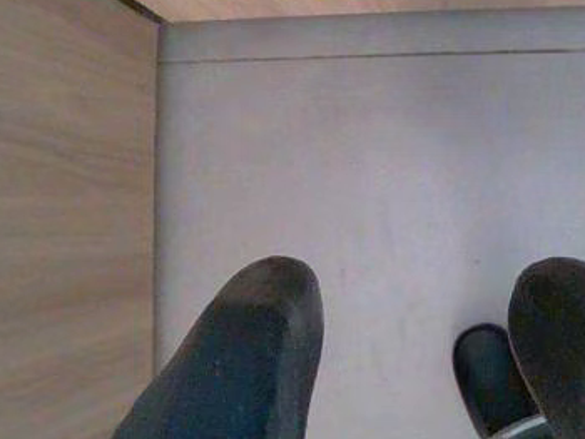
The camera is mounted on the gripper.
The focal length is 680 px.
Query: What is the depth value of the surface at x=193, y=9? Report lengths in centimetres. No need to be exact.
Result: 67 centimetres.
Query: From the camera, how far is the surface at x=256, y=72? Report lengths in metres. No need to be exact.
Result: 0.71 metres.
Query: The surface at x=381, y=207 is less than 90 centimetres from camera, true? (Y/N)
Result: Y.
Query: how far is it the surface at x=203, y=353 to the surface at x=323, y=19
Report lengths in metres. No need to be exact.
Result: 0.66 metres.
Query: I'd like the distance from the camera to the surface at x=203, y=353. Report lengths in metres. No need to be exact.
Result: 0.07 metres.
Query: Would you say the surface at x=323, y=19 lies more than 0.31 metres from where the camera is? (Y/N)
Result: Y.
